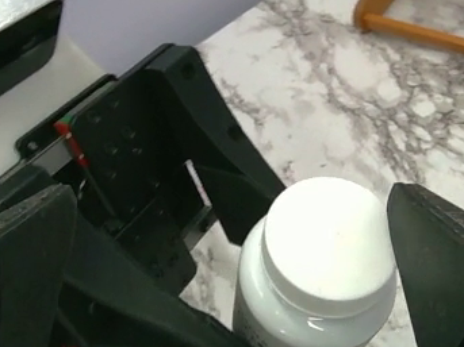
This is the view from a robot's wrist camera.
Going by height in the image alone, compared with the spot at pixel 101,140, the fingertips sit lower.
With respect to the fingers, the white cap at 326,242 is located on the right.
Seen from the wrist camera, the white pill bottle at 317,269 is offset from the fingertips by 2.3 cm right.
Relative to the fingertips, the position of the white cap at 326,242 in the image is lower.
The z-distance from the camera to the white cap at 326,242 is 14.8 cm.
